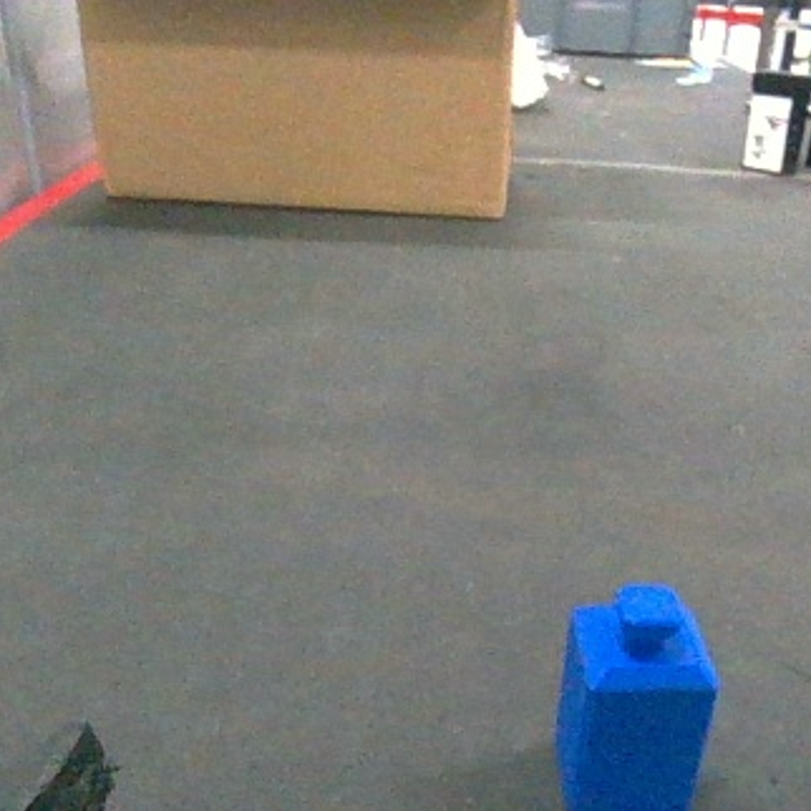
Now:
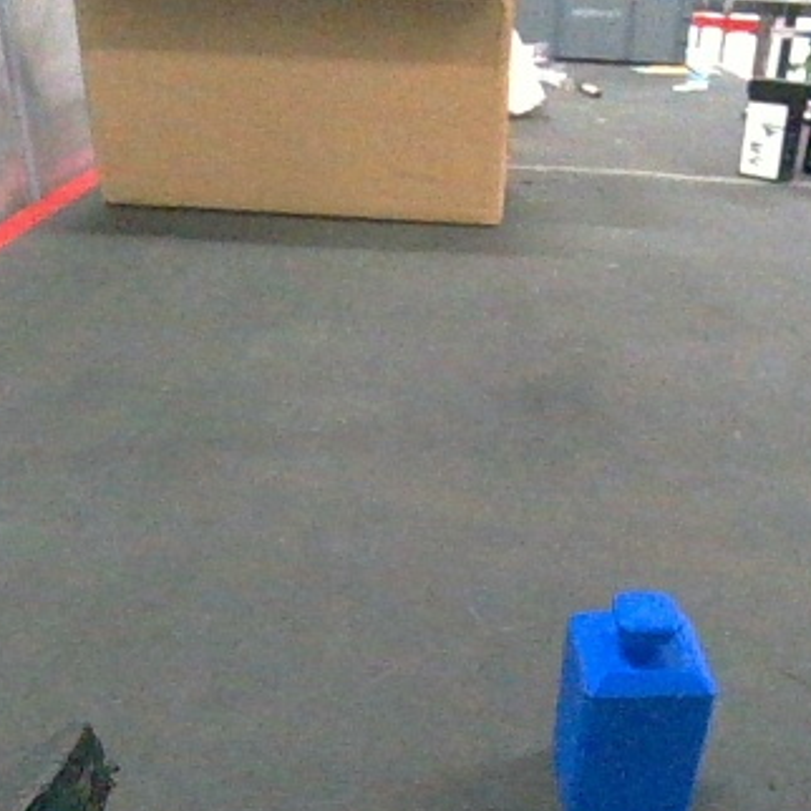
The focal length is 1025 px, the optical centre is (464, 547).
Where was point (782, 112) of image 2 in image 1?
[785, 104]
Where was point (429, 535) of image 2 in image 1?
[431, 529]
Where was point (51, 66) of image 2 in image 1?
[53, 58]
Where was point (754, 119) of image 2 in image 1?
[758, 112]
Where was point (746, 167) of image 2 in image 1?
[750, 160]
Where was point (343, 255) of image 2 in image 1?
[345, 249]
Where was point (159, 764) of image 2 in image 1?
[161, 758]
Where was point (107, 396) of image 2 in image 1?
[108, 390]
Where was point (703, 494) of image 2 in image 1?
[706, 488]
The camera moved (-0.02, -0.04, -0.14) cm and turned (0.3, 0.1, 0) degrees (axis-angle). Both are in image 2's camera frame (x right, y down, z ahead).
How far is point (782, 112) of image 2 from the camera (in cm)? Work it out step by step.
In image 1: (785, 104)
Lens distortion: small
With the camera's turn undone = (785, 104) rotated by (-0.3, -0.1, 0) degrees = (782, 111)
Disparity in y = 111 - 112 = -1 px, too small to triangulate
Depth by eye ~ 143.4 cm
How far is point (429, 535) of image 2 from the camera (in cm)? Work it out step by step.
In image 1: (431, 529)
Lens distortion: small
With the camera's turn undone = (431, 529) rotated by (-0.3, -0.1, 0) degrees = (429, 534)
Disparity in y = 534 - 535 = -1 px, too small to triangulate
Depth by eye ~ 56.3 cm
